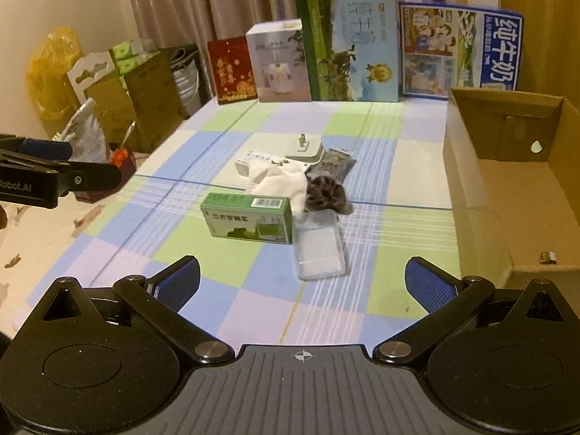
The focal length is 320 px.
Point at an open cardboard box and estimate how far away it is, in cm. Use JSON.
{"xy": [526, 187], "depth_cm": 40.4}
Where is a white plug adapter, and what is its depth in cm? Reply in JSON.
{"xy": [305, 150], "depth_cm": 51.0}
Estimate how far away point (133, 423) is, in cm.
3.3
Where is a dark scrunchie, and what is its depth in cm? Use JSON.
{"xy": [325, 194], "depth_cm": 41.9}
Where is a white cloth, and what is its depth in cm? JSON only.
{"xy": [280, 183], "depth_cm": 43.0}
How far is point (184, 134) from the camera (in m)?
0.686
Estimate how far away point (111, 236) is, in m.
0.442
